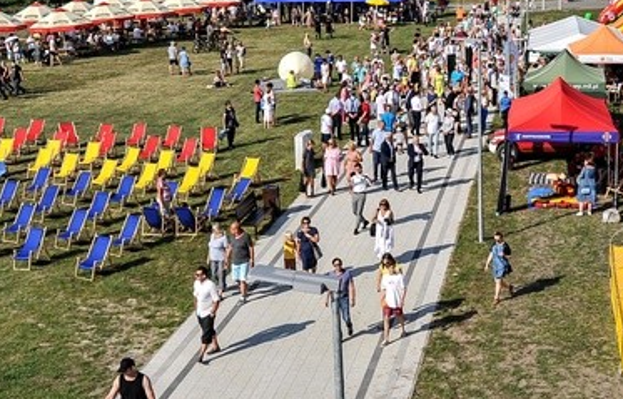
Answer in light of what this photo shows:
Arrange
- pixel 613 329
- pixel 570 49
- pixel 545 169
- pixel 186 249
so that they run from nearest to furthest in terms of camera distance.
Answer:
1. pixel 613 329
2. pixel 186 249
3. pixel 545 169
4. pixel 570 49

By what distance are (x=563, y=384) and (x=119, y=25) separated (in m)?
47.7

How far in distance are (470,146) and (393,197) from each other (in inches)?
243

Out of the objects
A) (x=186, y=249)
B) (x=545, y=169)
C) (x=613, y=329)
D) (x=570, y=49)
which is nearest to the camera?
(x=613, y=329)

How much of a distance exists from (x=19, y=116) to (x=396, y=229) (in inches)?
782

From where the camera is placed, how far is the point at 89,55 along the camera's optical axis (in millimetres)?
54437

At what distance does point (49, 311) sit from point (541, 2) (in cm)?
5785

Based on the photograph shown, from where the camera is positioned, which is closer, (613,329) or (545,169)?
(613,329)

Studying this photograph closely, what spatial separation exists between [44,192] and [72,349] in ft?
28.6

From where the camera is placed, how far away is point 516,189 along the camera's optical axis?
24928 mm

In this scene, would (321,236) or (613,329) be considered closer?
(613,329)

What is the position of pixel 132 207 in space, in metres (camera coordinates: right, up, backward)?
(-4.25, -0.20, -24.82)

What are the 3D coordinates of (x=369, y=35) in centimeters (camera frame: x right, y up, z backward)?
(336, 933, -5657)

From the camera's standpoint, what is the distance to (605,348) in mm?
15479

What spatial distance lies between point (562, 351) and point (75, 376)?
7.54 metres

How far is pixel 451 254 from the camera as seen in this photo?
20.5 m

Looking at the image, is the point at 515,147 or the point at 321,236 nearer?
the point at 321,236

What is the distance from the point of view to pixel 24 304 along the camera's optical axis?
62.9 feet

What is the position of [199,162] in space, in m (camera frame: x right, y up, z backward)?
(-2.87, 0.96, -26.61)

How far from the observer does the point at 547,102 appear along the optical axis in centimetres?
2387

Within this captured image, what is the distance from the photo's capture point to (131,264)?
2101cm

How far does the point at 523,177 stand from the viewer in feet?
85.2

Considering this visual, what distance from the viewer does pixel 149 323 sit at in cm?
1791
